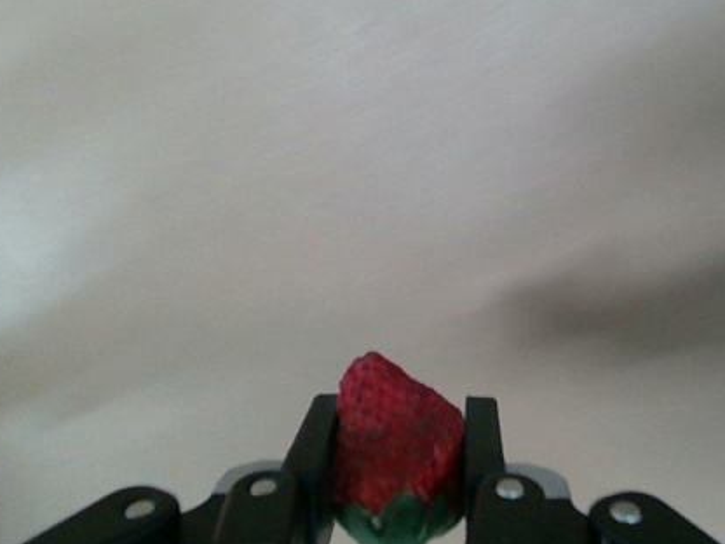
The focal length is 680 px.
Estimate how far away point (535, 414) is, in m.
0.24
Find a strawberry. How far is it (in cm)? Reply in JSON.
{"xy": [399, 440], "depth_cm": 13.2}
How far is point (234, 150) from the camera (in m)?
0.25
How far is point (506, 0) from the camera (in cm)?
20.7
